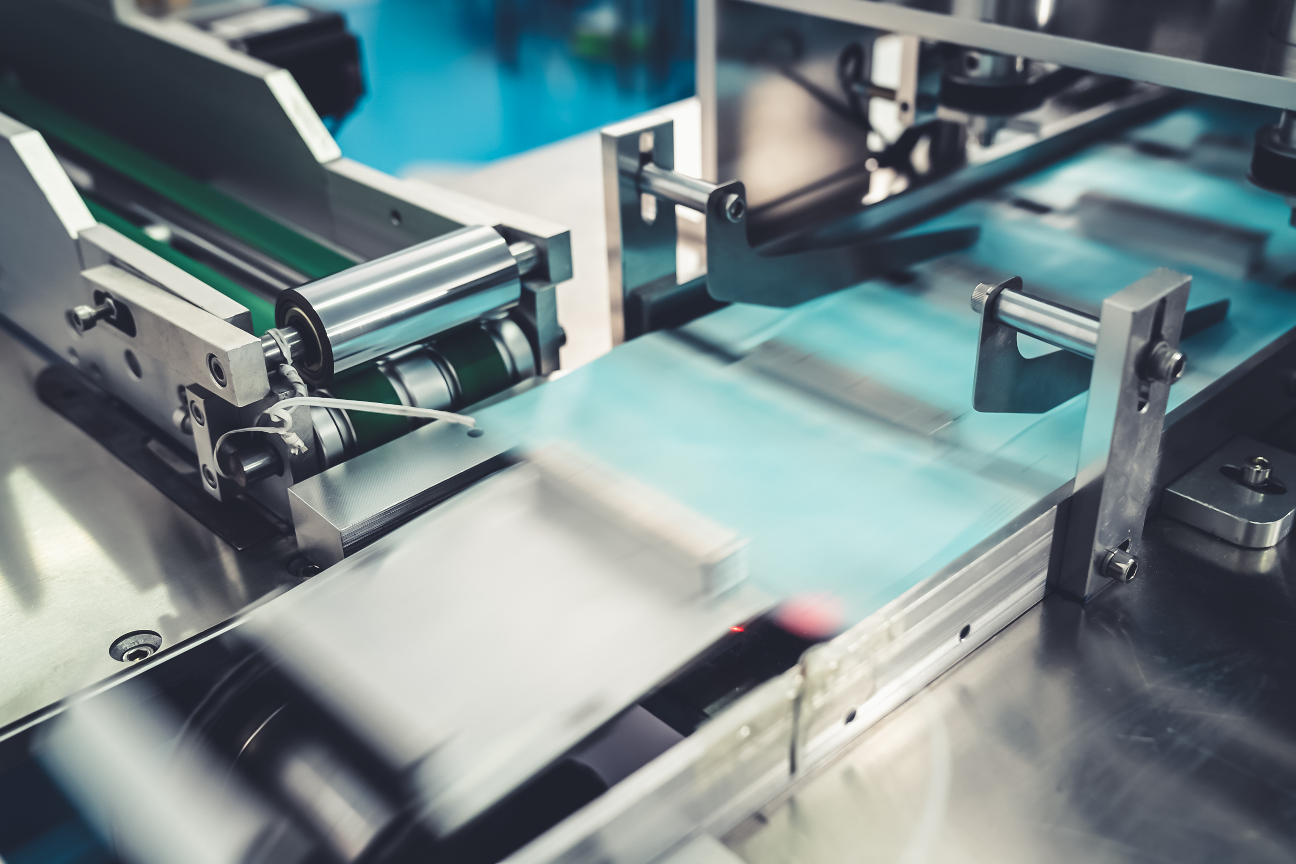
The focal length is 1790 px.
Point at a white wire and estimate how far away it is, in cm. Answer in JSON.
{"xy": [331, 403], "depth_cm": 54.3}
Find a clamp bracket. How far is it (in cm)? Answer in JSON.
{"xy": [1112, 408], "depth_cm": 51.2}
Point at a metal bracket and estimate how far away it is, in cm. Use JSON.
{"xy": [725, 235], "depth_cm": 62.5}
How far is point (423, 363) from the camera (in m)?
0.59
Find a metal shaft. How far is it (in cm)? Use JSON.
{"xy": [399, 301], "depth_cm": 56.3}
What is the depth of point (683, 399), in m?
0.60
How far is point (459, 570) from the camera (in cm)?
51.8
